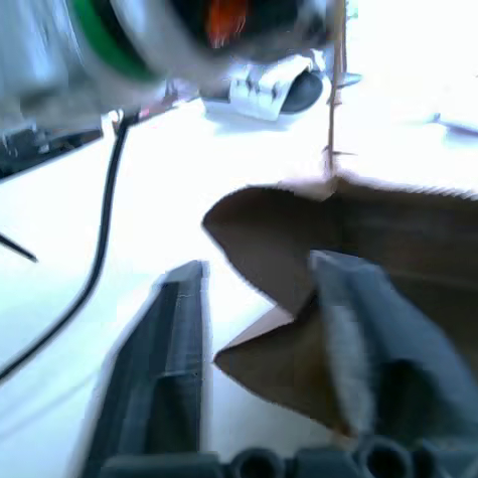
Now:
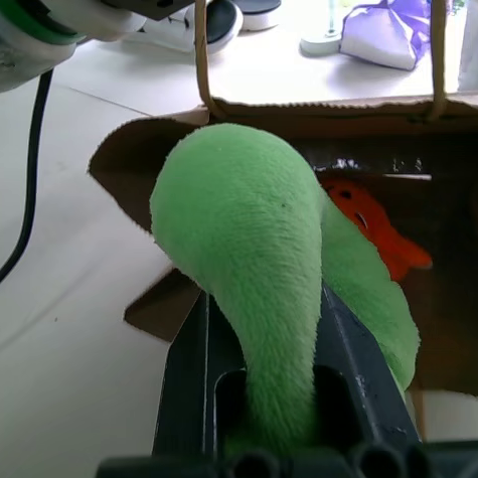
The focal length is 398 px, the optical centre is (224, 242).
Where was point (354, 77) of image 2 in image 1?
[458, 148]
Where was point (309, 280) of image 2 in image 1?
moved
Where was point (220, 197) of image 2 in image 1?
moved
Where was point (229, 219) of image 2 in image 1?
moved
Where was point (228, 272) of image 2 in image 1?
moved
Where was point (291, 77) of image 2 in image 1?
[384, 146]
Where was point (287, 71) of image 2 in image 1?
[379, 140]
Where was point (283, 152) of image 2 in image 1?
moved
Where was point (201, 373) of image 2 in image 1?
on the gripper
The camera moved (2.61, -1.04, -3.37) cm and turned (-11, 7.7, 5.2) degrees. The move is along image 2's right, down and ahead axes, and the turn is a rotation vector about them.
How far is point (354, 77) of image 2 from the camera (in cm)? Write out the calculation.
Same point in image 1: (458, 148)
Lens distortion: small
With the camera's turn undone = (458, 148) rotated by (11, -7.7, -5.2) degrees = (391, 53)
Disparity in x = 391 − 354 = 37 px
Pixels from centre = 391 − 224 = 167 px
Depth = (focal length × move right − pixels from centre × move ahead) ÷ disparity = (398 × 2.61 − 167 × (-3.37)) ÷ 37 = (1038.78 − (-562.79)) ÷ 37 = 1601.57 ÷ 37 = 43.3 cm
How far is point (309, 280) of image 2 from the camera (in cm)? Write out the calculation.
Same point in image 1: it moved, so can't triangulate
Depth ≈ 6.6 cm
